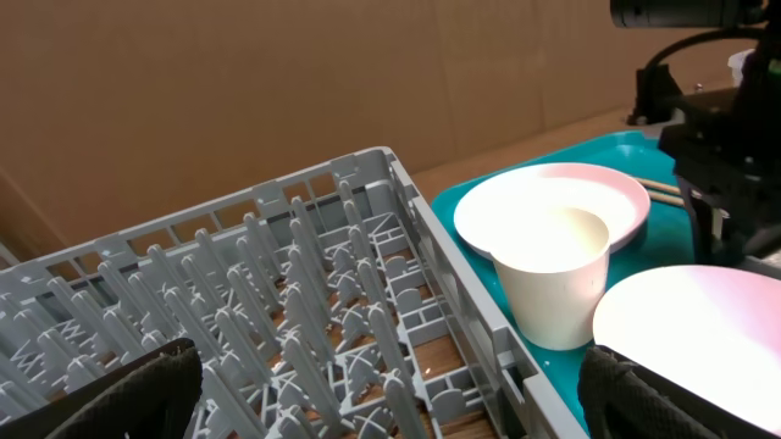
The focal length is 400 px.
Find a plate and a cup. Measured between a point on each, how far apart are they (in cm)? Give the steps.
Plate: at (592, 188), depth ~ 42.0 cm
Cup: at (552, 254), depth ~ 28.2 cm
Offset across the image ~ 11.5 cm
Depth offset = 42.0 - 28.2 = 13.8 cm
Straight-line distance = sqrt(offset across the image**2 + depth offset**2) = sqrt(11.5**2 + 13.8**2) = 18.0 cm
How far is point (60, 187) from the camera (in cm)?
56.3
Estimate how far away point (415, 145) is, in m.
0.61
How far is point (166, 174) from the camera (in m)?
0.57
